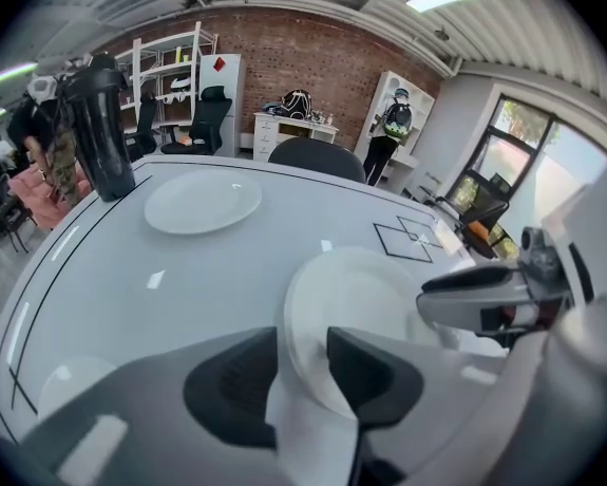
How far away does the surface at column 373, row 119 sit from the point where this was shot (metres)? about 2.127 metres
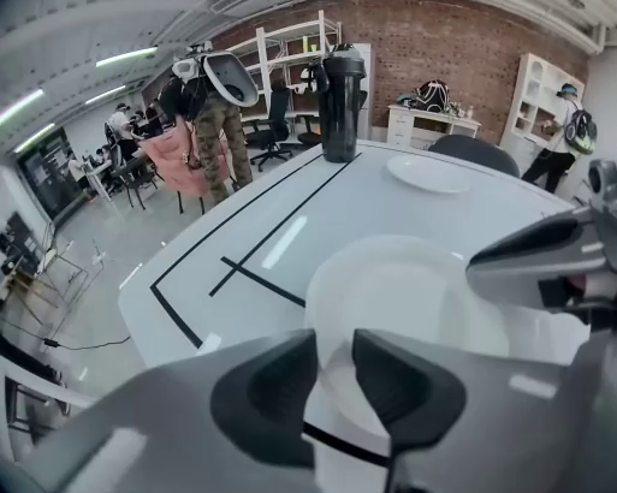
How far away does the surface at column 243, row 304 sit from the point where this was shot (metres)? about 0.155 metres
